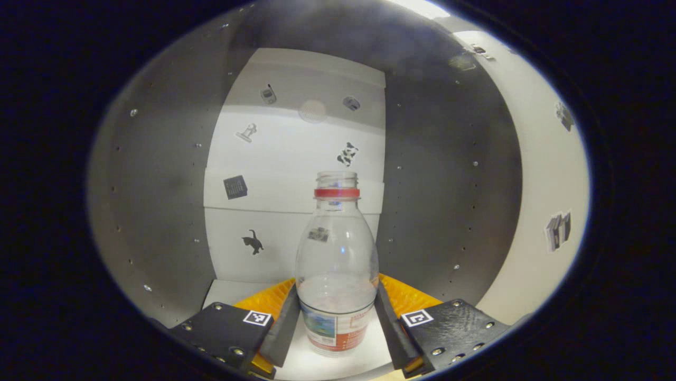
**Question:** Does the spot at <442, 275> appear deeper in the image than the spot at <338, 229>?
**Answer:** Yes.

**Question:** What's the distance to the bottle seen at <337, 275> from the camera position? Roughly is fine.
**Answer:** Around 9 cm.

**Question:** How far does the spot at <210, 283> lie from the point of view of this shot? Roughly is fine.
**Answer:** Around 21 cm.

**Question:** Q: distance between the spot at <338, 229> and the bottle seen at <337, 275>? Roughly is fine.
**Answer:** Around 3 cm.

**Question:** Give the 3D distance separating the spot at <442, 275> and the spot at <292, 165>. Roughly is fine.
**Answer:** Around 33 cm.

